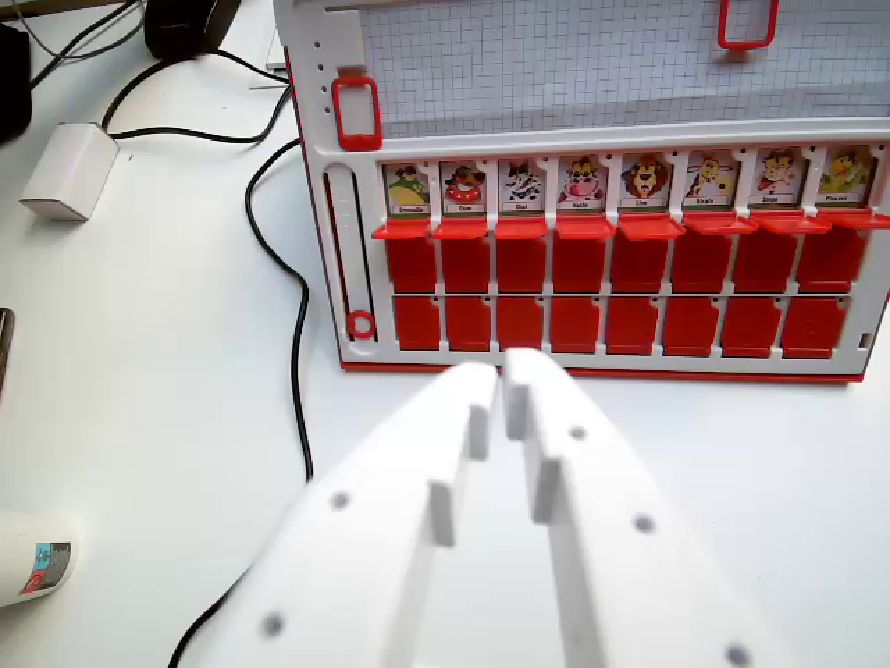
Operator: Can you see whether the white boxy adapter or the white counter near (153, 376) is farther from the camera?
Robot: the white boxy adapter
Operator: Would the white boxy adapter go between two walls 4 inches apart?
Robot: yes
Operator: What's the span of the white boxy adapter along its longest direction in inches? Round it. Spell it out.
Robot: four inches
